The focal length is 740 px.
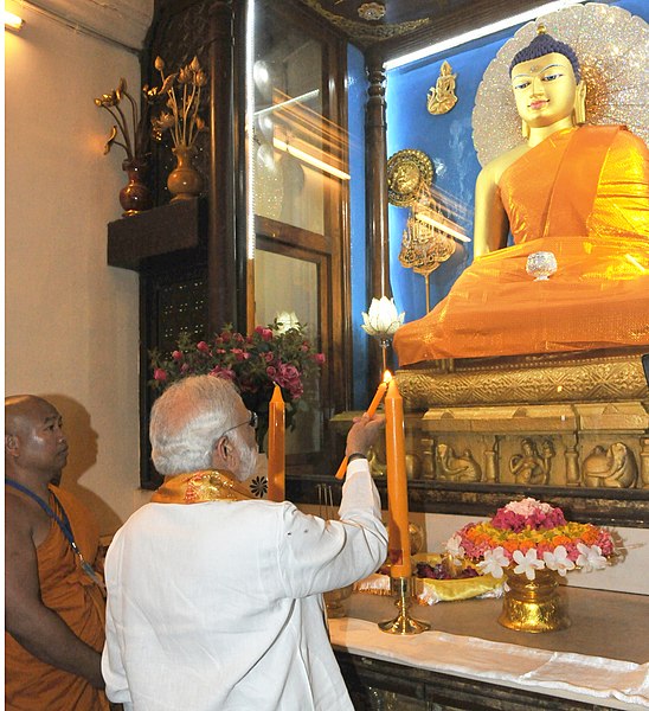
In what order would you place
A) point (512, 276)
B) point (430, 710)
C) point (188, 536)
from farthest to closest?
point (512, 276) → point (430, 710) → point (188, 536)

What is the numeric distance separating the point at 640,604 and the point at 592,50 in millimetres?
2525

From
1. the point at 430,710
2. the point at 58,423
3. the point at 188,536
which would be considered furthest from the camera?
the point at 58,423

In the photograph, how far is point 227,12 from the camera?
3451 mm

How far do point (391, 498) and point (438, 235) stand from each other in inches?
91.2

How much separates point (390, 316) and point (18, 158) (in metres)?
1.86

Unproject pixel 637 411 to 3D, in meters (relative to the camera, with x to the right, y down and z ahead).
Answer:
(0.98, 0.18, 2.30)

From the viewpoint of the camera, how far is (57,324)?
11.4 ft

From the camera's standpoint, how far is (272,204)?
3535 millimetres

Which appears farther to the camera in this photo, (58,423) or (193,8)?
(193,8)

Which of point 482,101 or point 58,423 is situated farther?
point 482,101

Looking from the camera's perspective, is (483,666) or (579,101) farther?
(579,101)

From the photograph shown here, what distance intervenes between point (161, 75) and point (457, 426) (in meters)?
2.37

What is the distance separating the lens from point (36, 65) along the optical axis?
3.48 metres

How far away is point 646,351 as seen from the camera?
2.52 metres

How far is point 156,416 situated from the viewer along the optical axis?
1306 millimetres

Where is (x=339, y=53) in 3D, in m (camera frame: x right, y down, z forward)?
(0.07, -1.52, 3.73)

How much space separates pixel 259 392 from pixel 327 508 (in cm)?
57

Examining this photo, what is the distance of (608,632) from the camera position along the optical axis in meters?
1.63

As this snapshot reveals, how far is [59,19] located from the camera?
11.8 feet

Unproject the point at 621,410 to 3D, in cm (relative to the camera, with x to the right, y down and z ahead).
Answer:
(94, 17, 234)

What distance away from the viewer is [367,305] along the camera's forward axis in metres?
3.60

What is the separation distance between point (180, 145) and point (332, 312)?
3.49 feet
